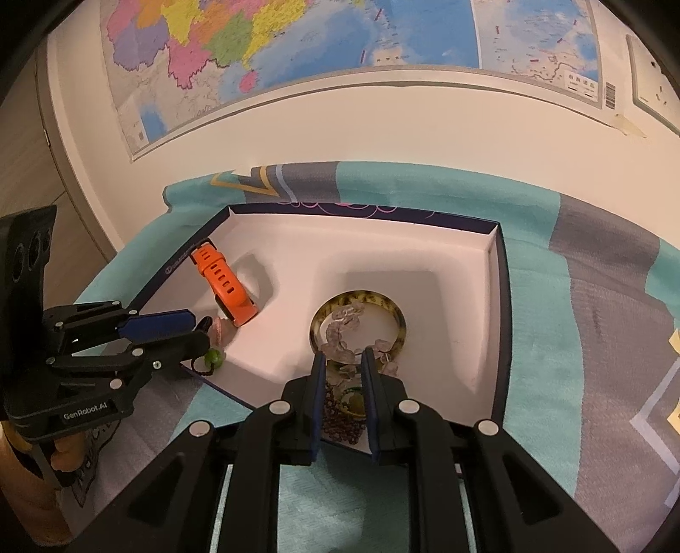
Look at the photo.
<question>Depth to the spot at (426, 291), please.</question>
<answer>About 18.5 cm.</answer>
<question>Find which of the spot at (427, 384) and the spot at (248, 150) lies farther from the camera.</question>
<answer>The spot at (248, 150).</answer>
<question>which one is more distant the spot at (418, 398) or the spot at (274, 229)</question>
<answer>The spot at (274, 229).</answer>
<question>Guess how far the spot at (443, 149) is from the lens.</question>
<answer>About 22.8 cm.</answer>
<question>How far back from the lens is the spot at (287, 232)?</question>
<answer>About 26.9 cm.</answer>
